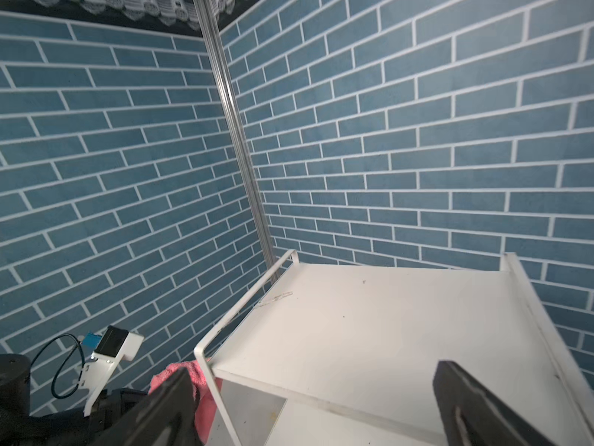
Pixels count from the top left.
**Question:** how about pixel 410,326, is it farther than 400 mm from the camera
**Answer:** no

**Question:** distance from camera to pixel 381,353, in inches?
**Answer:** 9.2 in

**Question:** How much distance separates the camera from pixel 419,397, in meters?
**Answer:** 0.186 m

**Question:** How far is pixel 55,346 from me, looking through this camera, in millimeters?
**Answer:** 571 mm

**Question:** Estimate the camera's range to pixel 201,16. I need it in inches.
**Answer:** 29.3 in

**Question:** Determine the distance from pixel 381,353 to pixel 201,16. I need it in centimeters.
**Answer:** 91.1 cm

